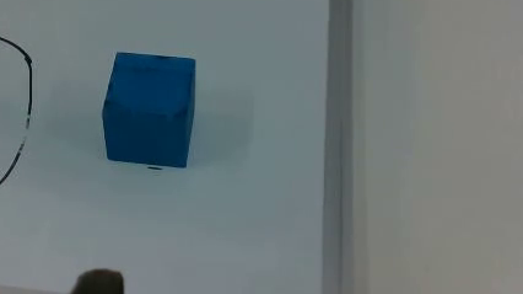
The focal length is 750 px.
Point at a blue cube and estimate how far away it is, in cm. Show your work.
Location: (150, 100)
Edge pixels: (144, 163), (153, 55)
Apparent span = √((153 - 144)² + (163 - 55)²) = 108 px
Real span ≈ 6.8 cm
Distance from the camera = focal length · real span / apparent span = 750 · 6.8 / 108 = 47.2 cm
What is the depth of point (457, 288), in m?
0.416
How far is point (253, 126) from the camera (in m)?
0.490
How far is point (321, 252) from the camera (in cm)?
42.8
